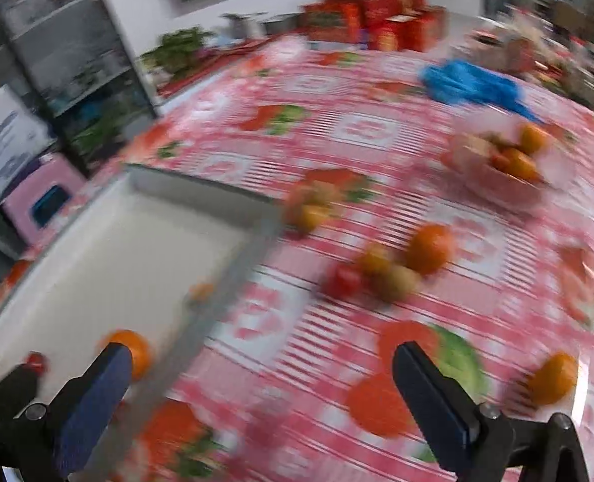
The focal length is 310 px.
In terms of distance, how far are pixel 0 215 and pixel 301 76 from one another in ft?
4.002

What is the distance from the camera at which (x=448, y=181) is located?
0.883ft

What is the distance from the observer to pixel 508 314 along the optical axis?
0.584 feet

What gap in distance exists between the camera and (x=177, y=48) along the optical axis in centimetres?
137.3

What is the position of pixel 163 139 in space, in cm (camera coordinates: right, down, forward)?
(-17.6, -14.0, 37.6)

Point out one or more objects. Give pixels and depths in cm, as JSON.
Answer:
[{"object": "tray", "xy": [229, 273], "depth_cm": 19.8}]

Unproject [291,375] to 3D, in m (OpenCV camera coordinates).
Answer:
(-0.002, 0.083, 0.180)

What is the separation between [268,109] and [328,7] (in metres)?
1.756

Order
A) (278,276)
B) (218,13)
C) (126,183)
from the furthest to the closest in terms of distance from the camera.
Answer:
(218,13), (126,183), (278,276)

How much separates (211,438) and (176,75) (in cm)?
179.8

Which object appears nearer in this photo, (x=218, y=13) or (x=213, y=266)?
(x=213, y=266)

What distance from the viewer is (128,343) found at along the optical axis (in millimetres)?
173

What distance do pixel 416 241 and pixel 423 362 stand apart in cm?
11.7

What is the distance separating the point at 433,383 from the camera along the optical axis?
3.19 inches

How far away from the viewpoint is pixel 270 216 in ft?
0.726

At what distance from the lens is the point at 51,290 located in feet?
0.823

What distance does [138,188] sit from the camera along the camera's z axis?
32.7cm
